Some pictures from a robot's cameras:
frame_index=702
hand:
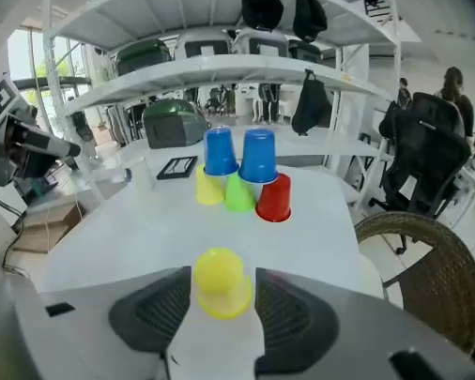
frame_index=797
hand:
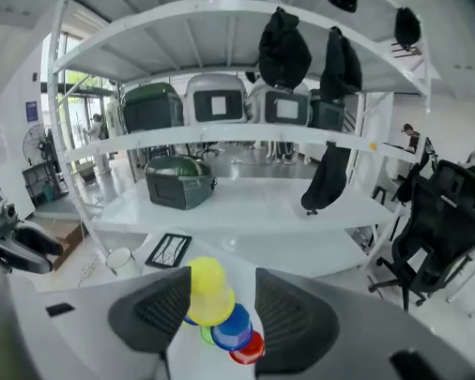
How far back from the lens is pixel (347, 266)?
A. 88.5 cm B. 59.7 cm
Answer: A.
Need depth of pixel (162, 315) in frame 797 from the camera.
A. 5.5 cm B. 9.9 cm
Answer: A.
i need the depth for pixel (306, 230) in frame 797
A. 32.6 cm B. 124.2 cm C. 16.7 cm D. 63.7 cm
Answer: D.
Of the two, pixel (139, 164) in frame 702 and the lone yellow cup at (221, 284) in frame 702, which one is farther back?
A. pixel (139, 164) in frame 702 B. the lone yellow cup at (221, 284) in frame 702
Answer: A.
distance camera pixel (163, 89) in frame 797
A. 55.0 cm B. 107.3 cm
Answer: A.
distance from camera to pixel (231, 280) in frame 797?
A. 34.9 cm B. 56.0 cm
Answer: A.
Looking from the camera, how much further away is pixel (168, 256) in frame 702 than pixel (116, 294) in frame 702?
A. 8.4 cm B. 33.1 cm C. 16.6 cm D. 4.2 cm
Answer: C.
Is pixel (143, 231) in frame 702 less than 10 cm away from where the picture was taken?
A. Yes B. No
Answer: B.
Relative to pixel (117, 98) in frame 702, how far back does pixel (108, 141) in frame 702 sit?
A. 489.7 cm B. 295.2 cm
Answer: B.
